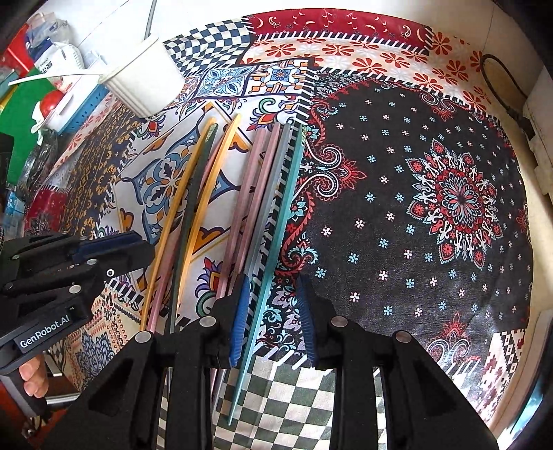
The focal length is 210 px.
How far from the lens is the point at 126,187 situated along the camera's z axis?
19.1 centimetres

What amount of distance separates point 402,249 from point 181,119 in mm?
241

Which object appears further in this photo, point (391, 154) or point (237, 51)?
point (237, 51)

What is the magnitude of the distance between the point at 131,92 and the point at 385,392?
12.60 inches

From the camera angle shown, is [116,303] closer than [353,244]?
No

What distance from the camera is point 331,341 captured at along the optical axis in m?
0.072

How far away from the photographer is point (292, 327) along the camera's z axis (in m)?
0.122

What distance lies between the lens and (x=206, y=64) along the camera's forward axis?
0.743ft

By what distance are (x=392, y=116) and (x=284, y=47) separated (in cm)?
17.6

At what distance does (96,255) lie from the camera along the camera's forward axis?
97 millimetres

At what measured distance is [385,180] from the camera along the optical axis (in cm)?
13.4

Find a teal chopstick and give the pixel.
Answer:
(273,249)

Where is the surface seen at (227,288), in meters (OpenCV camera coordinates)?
(-0.028, 0.040, 0.137)

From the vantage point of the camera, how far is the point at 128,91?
0.551 ft

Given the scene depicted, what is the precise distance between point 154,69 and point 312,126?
0.193 meters

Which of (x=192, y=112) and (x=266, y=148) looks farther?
(x=192, y=112)

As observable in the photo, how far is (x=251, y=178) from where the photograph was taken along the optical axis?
0.153m

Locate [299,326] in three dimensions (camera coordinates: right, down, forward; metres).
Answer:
(0.018, 0.061, 0.121)
